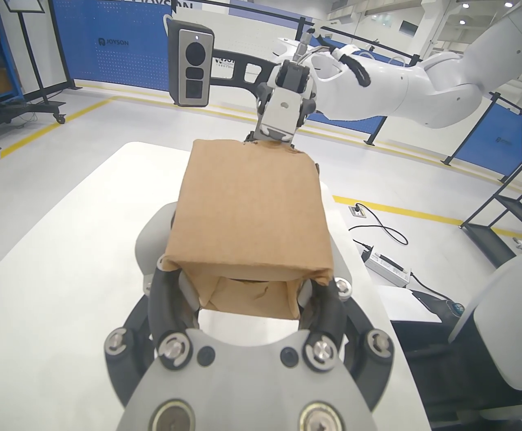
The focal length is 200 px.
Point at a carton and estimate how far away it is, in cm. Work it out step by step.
Location: (248, 212)
Endpoints: (173, 219), (329, 235)
Apparent size = √((329 − 173)² + (235 − 219)²) = 157 px
True size ≈ 7.1 cm
Depth = focal length × true size / apparent size = 200 × 7.1 / 157 = 9.0 cm
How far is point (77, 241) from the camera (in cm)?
29.5
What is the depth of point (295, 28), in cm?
213.1
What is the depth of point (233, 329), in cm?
25.4
